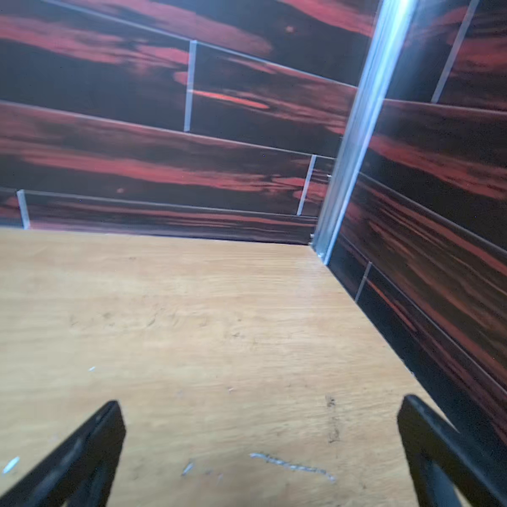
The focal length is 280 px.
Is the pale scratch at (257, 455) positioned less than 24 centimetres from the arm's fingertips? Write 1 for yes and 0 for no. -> 1
